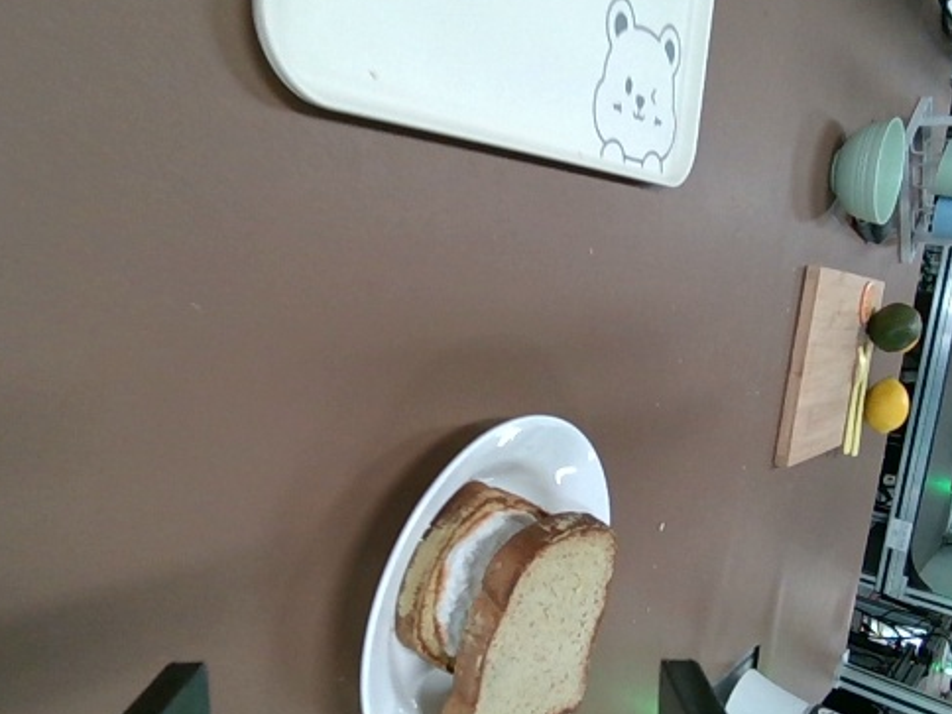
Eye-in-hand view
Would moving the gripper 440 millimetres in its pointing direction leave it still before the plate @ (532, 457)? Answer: no
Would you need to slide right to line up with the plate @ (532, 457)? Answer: yes
